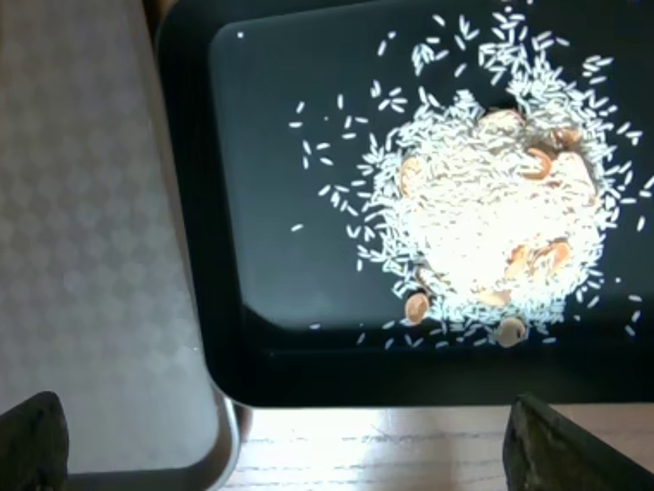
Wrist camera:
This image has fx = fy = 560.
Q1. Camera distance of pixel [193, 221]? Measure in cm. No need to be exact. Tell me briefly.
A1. The camera is 26 centimeters from pixel [193, 221].

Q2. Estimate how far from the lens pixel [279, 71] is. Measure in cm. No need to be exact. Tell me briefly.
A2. Roughly 26 centimeters.

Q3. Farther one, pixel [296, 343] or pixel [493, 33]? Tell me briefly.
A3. Pixel [296, 343] is the farther one.

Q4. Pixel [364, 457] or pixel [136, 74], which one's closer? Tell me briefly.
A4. It's pixel [136, 74].

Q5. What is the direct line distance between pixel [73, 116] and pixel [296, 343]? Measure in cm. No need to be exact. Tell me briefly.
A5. Just about 16 centimeters.

